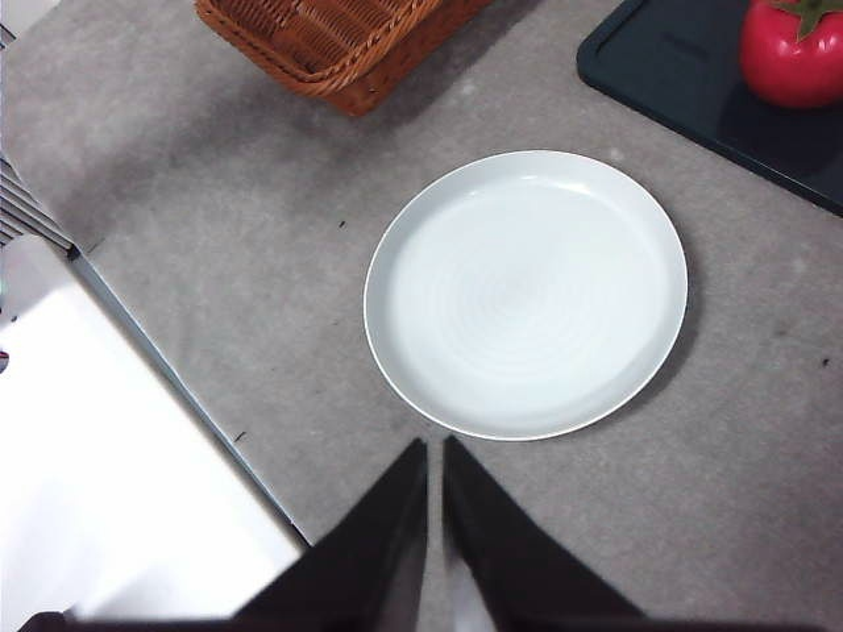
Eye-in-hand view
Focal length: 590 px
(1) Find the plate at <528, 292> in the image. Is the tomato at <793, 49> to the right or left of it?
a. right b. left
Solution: a. right
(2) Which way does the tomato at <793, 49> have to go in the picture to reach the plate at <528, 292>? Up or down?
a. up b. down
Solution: b. down
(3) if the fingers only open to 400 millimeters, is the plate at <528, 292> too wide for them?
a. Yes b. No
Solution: b. No
